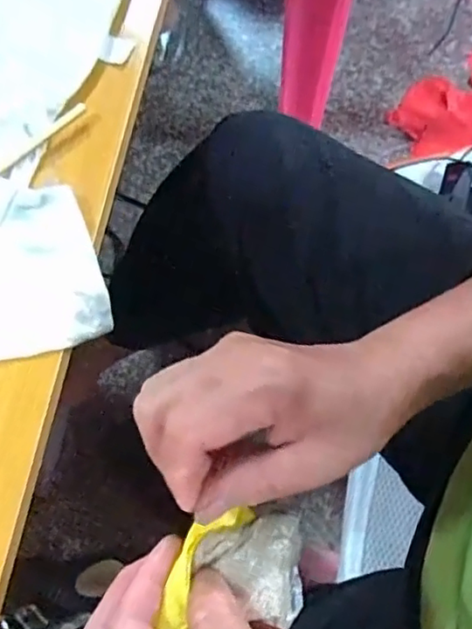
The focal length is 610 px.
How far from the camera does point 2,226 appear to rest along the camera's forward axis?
1.275 ft

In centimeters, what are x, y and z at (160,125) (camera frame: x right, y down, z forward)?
(-12.6, -31.0, 102.4)

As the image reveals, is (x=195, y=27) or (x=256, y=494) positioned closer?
(x=256, y=494)

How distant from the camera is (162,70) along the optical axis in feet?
3.461

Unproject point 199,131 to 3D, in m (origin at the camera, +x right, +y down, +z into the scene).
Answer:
(-0.061, -0.301, 1.031)

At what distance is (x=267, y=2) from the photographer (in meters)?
1.136

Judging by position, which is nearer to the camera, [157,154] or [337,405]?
[337,405]

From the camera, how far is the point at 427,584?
33.6 cm

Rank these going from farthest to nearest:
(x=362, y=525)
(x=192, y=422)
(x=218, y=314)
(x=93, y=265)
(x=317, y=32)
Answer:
(x=317, y=32)
(x=218, y=314)
(x=362, y=525)
(x=93, y=265)
(x=192, y=422)

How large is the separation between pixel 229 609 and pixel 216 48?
1011mm

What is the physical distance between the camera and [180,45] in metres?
1.070

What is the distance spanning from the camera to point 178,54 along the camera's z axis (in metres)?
1.067

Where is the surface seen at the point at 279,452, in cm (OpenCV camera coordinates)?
(1.8, 5.8, 25.0)

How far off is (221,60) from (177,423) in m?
0.947

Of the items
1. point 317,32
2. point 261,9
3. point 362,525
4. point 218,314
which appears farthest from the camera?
point 261,9

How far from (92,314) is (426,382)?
0.204 m

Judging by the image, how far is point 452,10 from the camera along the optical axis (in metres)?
1.068

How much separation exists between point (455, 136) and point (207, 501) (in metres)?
0.897

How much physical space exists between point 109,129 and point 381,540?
359 millimetres

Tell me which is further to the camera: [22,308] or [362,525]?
[362,525]

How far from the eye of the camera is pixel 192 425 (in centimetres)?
23.4

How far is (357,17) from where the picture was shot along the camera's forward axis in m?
1.074

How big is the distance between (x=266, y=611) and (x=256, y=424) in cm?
7.9
